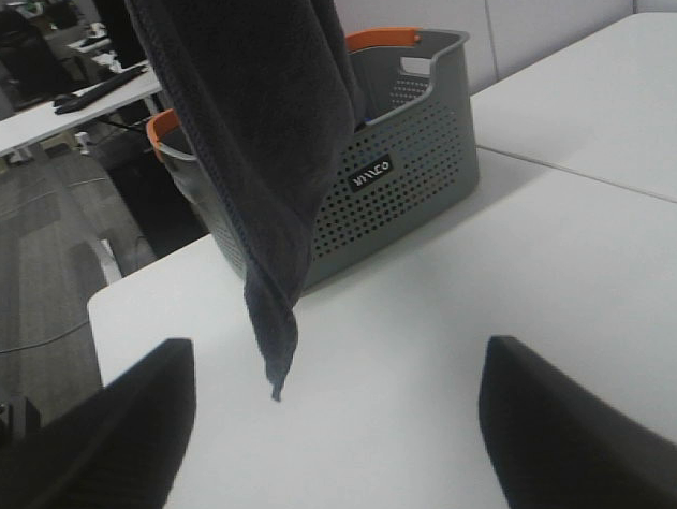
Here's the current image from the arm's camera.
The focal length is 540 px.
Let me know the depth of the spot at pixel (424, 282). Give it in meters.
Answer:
0.460 meters
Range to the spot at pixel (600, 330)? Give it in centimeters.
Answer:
38.0 centimeters
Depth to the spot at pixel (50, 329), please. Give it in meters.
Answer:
1.935 meters
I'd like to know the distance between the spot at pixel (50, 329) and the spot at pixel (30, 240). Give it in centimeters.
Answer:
73.2 centimeters
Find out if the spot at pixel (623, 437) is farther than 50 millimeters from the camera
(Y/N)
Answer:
Y
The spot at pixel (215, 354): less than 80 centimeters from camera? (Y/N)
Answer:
Y
